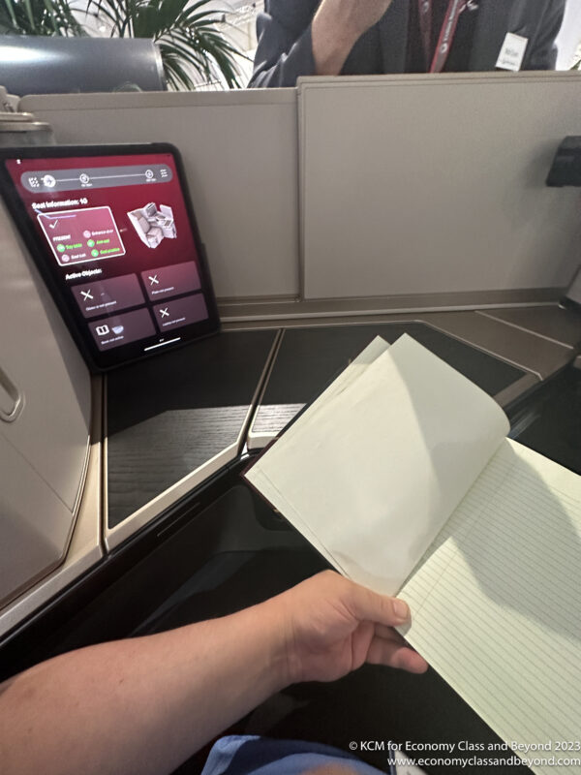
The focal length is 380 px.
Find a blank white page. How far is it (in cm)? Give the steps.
Position in the image: (383, 463)
Edges: (308, 537), (465, 378)
Apparent size = √((465 - 308)² + (537 - 378)²) = 223 px
Actual size ≈ 18.5 cm
Depth = focal length × actual size / apparent size = 380 × 18.5 / 223 = 31.5 cm
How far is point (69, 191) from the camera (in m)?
0.40
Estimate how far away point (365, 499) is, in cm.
30.7
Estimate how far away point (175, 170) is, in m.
0.45
